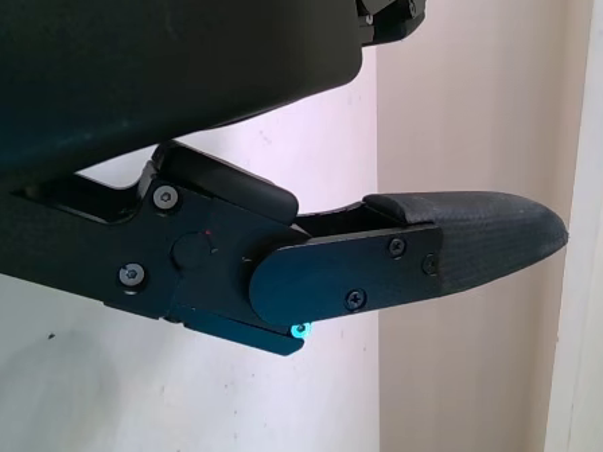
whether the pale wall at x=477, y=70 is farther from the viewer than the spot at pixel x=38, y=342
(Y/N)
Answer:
Y
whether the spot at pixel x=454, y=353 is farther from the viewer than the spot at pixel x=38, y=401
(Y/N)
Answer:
Y
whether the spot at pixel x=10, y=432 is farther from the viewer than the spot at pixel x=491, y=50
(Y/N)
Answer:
N
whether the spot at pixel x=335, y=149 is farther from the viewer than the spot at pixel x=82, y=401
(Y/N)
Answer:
Y
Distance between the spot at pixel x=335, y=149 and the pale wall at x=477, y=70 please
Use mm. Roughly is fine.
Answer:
206
